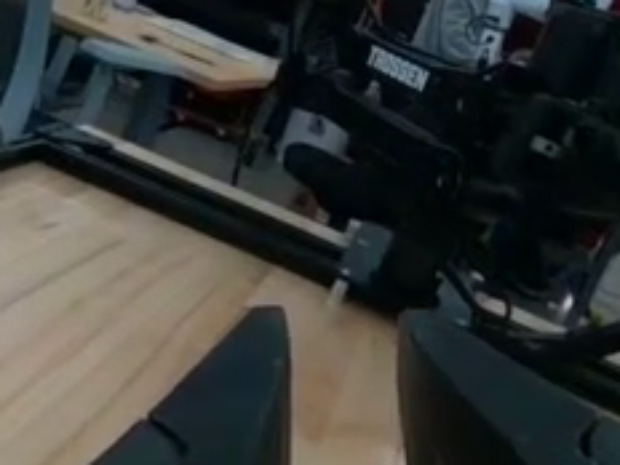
Who's farther from the camera here, pixel (140, 257) or pixel (118, 359)? Pixel (140, 257) sits farther back.
Who's farther from the camera here, pixel (241, 412) or pixel (54, 289)? Pixel (54, 289) sits farther back.
Who's farther from the camera here, pixel (137, 444) or pixel (287, 70)? Pixel (287, 70) sits farther back.
Estimate the distance between the camera and pixel (129, 319). Estimated at 22.8 inches.
